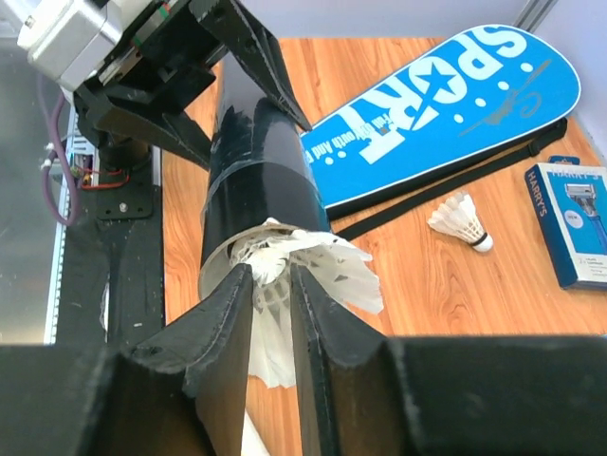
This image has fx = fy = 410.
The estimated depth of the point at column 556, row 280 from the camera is 0.581 m.
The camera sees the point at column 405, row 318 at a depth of 0.518 m.
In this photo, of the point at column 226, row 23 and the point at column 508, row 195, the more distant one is the point at column 508, row 195.
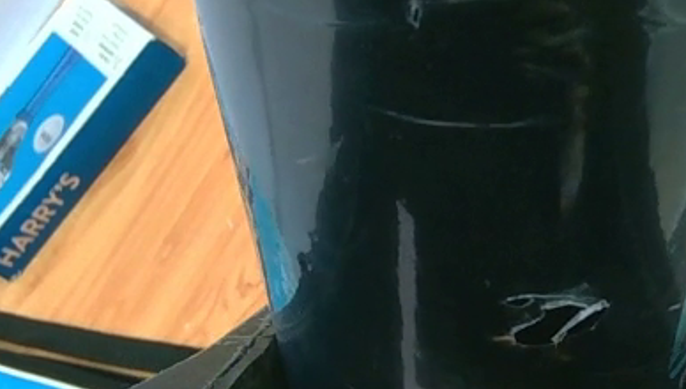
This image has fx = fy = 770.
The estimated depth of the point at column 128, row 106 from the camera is 0.552 m.
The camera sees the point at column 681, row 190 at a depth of 0.076 m.
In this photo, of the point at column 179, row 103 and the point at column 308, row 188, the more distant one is the point at column 179, row 103.
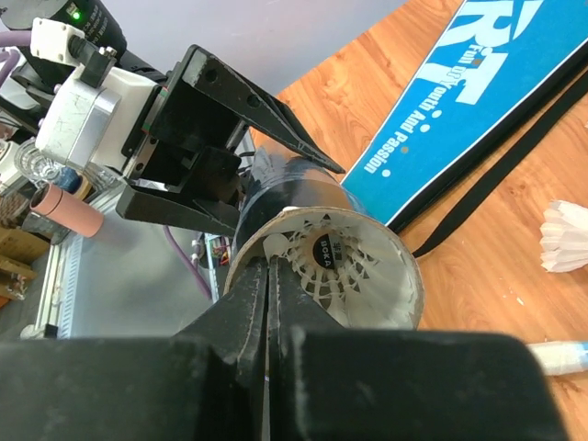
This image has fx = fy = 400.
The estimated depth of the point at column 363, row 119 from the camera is 0.596 m.
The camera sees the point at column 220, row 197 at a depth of 0.320 m.
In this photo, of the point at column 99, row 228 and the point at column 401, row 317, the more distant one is the point at column 99, row 228.
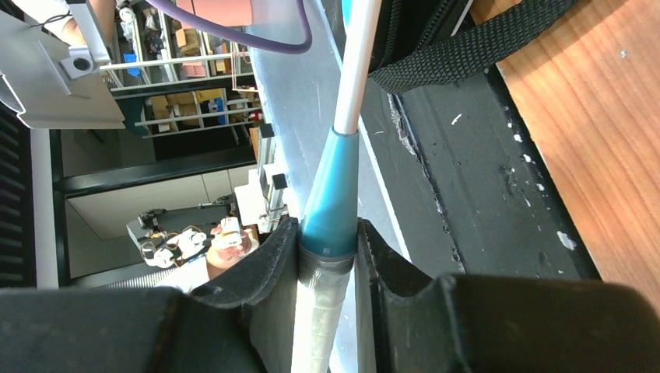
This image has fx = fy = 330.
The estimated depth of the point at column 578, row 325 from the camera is 0.031 m.
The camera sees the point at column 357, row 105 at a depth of 0.100 m.
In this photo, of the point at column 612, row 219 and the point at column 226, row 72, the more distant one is the point at column 226, row 72.
